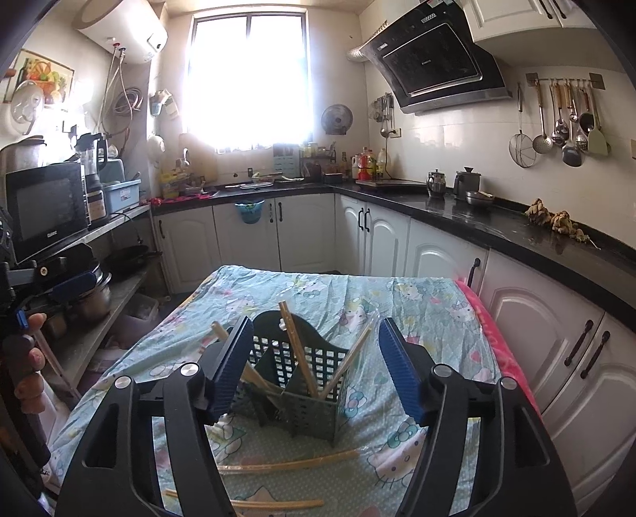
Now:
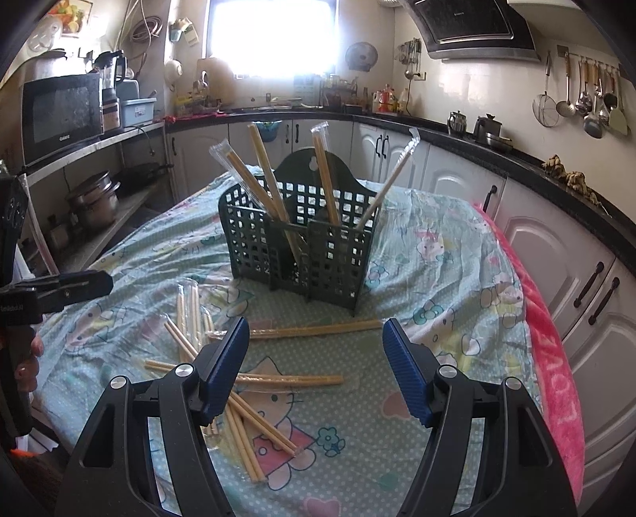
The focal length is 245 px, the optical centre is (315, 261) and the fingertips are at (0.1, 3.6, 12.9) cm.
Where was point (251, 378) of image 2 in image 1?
[250, 505]
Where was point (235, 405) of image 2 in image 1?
out of view
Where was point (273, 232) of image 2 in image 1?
[253, 393]
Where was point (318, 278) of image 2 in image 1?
[298, 422]
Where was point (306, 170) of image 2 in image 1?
[277, 329]
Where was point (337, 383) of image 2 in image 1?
[320, 505]
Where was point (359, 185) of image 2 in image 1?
[328, 343]
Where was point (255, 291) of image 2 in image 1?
[247, 428]
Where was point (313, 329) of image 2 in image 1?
[298, 464]
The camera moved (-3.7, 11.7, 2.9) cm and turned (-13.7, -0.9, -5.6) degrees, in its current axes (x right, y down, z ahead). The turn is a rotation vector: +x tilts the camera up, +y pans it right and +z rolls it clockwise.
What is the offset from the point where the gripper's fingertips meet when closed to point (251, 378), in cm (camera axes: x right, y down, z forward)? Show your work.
In image 1: (250, 505)
Lens distortion: too large to triangulate
Depth ≈ 19.5 cm
Right of the camera ≈ -5.8 cm
Down from the camera ≈ 10.5 cm
From the fingertips = (right, down, depth) - fingertips = (-5.8, 10.5, 19.5) - (0.1, 3.6, 12.9) = (-5.9, 6.9, 6.6) cm
Between the fingers? no
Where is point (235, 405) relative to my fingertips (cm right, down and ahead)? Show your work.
In image 1: out of view, so can't triangulate
Depth ≈ 17.5 cm
Right of the camera ≈ -6.9 cm
Down from the camera ≈ 12.4 cm
From the fingertips = (right, down, depth) - fingertips = (-6.9, 12.4, 17.5) - (0.1, 3.6, 12.9) = (-7.0, 8.8, 4.6) cm
Between the fingers? no
